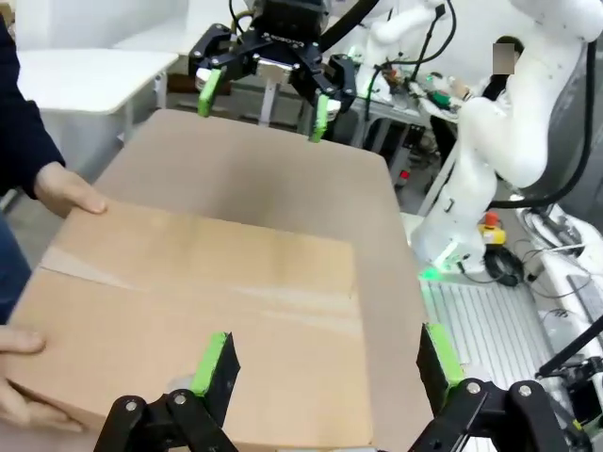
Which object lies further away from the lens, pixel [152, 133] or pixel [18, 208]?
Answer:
Pixel [18, 208].
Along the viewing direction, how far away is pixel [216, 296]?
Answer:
32 cm.
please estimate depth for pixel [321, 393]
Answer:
28 cm.
